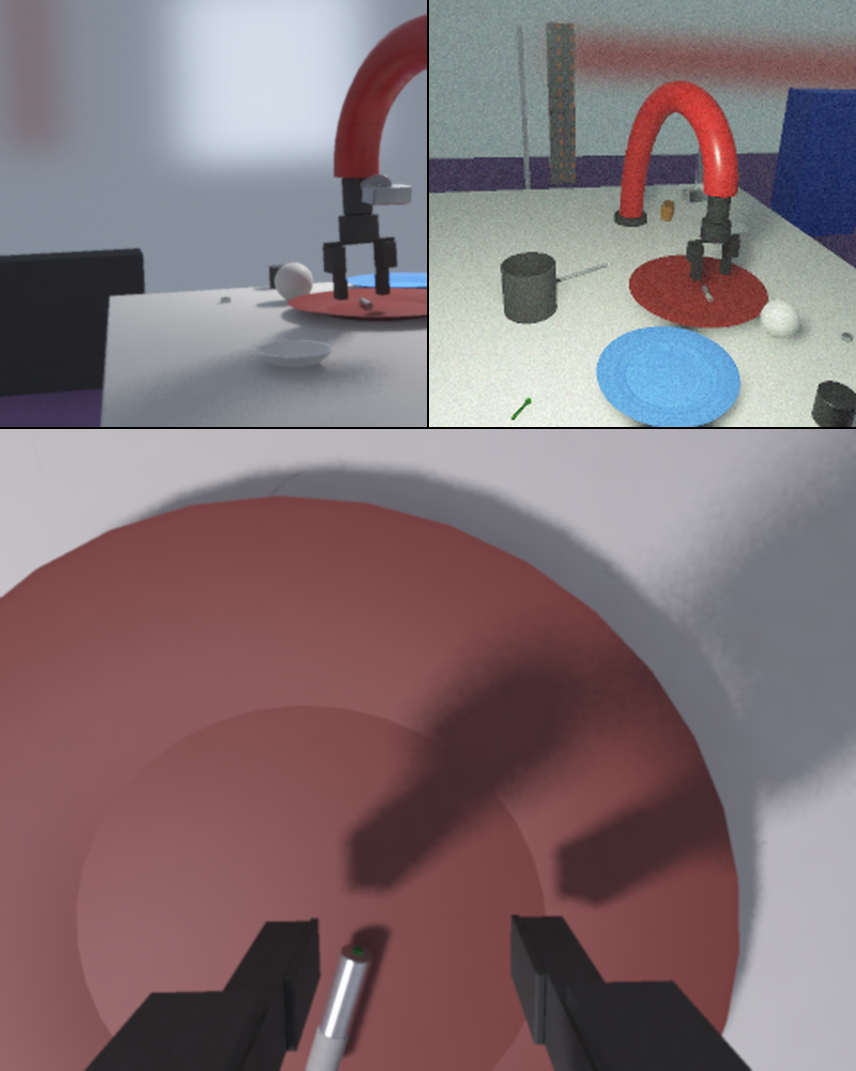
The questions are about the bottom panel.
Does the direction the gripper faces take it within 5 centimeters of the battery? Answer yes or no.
yes
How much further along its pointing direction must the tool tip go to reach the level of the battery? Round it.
1 centimeter
